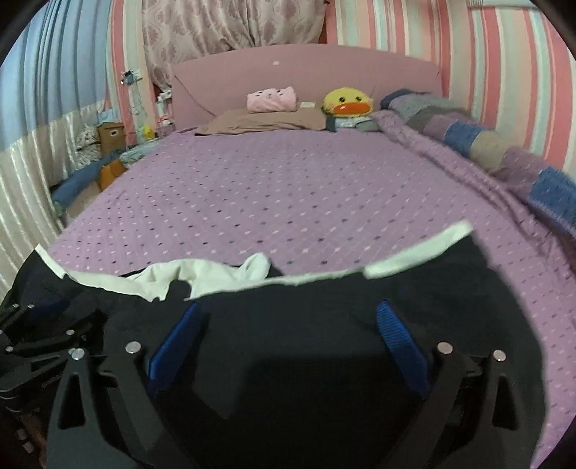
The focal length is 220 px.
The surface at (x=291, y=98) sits 45.9 inches from the camera.
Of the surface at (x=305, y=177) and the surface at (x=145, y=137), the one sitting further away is the surface at (x=145, y=137).
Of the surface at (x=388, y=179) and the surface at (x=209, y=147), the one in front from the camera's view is the surface at (x=388, y=179).
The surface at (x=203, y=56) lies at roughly 45.3 inches from the camera.
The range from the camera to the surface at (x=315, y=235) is 15.4 inches.
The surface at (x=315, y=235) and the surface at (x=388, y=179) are 13.5 inches apart.
